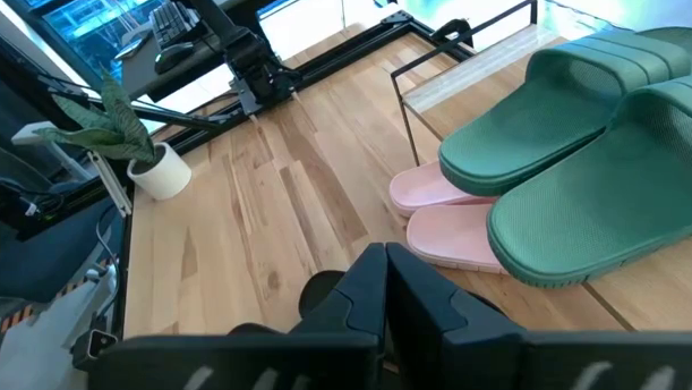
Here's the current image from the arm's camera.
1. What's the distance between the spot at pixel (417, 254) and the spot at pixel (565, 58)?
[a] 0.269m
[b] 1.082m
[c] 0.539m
[a] 0.269m
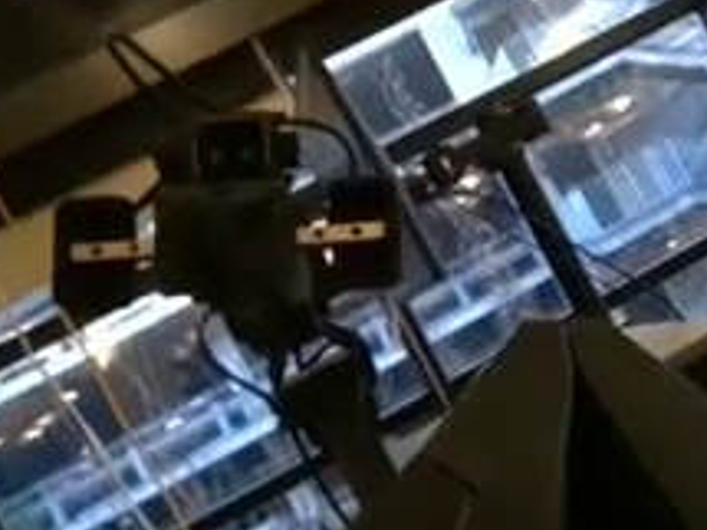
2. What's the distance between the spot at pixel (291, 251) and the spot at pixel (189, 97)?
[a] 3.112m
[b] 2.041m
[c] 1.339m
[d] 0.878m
[a] 3.112m
